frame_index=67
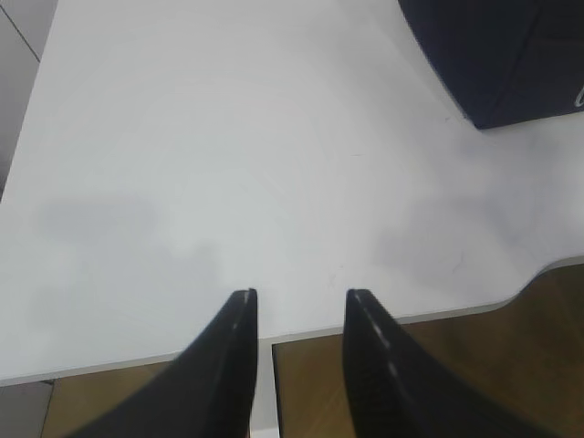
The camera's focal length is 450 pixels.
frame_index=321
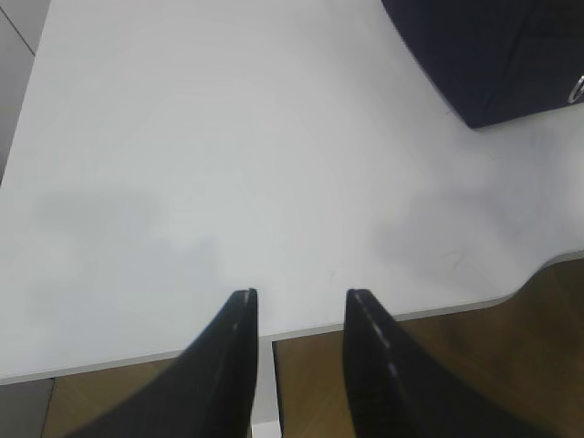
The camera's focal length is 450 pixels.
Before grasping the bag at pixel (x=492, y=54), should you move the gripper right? yes
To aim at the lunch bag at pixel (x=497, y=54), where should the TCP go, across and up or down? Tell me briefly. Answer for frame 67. Just 13.2 cm to the right and 6.0 cm up.
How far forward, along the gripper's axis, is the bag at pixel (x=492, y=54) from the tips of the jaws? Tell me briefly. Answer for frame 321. 21.6 cm from the fingertips.
